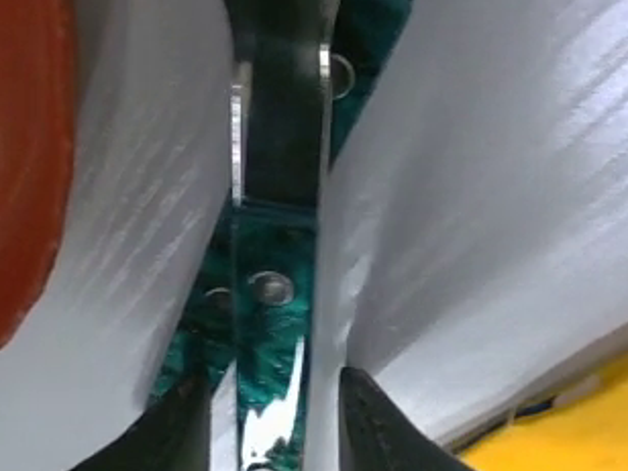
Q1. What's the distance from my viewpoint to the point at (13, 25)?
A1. approx. 0.11 m

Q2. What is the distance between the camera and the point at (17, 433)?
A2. approx. 0.19 m

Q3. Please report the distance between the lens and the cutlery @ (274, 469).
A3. approx. 0.14 m

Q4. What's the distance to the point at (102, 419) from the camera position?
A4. approx. 0.17 m

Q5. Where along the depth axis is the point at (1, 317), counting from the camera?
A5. approx. 0.13 m

